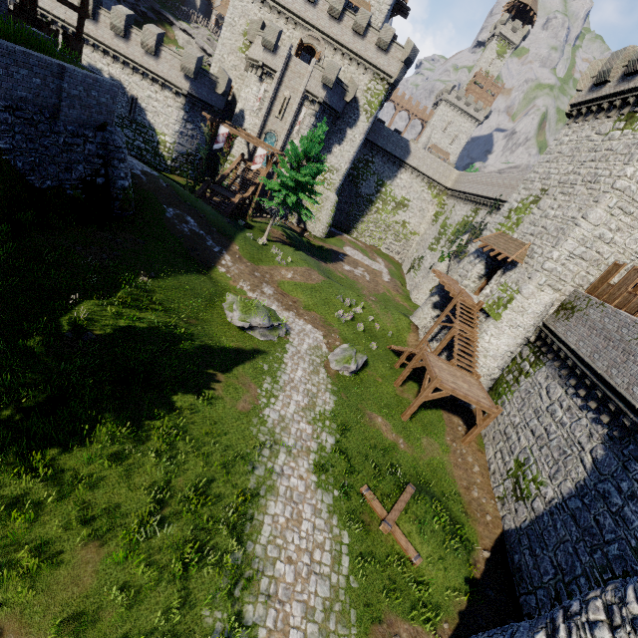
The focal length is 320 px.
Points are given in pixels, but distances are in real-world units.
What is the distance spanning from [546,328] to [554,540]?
39.2 ft

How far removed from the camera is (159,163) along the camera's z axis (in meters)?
35.6

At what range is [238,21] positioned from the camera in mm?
35531

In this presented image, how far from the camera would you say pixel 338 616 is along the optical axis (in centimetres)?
884

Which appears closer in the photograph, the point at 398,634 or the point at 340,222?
the point at 398,634

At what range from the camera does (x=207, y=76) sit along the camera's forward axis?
32.1 m

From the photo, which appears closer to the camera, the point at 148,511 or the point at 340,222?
the point at 148,511

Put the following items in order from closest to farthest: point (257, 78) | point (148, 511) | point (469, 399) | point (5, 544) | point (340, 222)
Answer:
point (5, 544)
point (148, 511)
point (469, 399)
point (257, 78)
point (340, 222)

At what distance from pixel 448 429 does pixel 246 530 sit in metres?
13.4

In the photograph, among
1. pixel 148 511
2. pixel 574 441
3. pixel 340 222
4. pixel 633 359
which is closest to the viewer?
pixel 148 511

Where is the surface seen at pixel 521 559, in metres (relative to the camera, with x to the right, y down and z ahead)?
(7.87, 9.35, 12.38)

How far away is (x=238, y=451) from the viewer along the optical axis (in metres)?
11.5

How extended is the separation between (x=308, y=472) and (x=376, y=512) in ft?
9.76

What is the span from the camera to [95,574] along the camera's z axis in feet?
23.7

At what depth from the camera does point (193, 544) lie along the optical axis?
28.2 ft

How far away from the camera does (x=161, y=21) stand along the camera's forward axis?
5912 cm

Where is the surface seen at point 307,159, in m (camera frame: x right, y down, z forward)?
(-1.01, -14.01, 28.11)

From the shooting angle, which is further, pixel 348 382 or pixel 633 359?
pixel 348 382

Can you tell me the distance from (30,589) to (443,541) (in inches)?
482

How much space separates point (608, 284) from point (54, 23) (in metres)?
51.0

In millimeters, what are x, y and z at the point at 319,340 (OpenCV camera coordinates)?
(33, 1420, 21141)

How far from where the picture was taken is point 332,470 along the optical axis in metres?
12.9

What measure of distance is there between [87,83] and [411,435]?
22.3 meters
